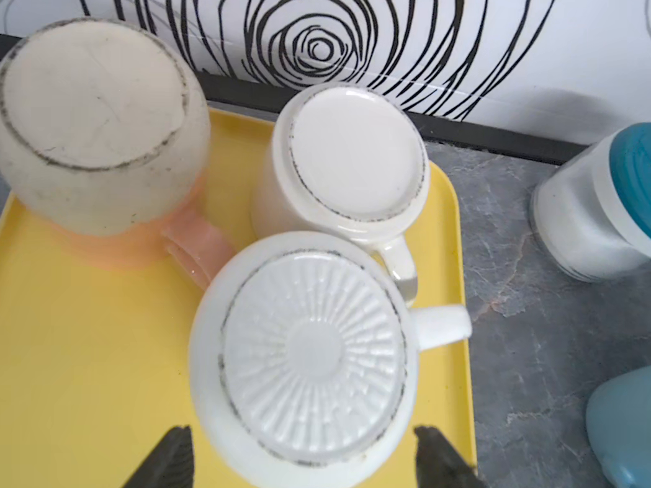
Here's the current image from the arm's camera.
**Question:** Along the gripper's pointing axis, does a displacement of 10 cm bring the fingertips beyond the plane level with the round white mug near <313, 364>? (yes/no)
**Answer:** yes

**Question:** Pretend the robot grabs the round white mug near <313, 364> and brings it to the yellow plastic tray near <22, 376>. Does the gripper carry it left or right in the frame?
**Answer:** left

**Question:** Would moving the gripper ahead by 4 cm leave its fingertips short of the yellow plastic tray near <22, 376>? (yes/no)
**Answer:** yes

